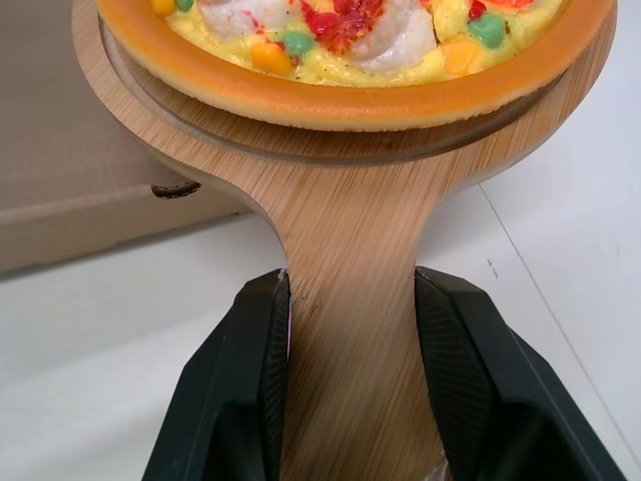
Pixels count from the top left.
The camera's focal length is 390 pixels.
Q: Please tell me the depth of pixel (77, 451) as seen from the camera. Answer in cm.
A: 16.2 centimetres, roughly.
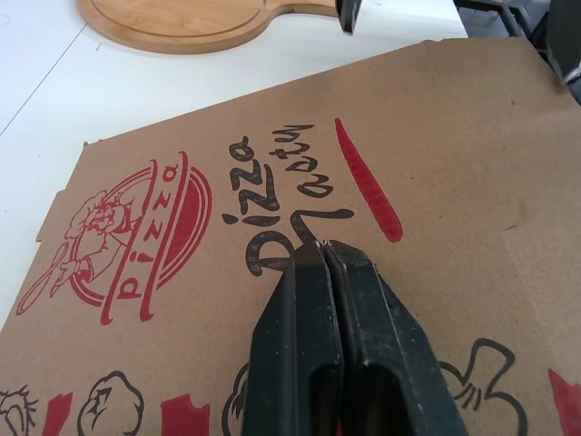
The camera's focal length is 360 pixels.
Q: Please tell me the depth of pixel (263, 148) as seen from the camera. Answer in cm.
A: 14.3 centimetres, roughly.
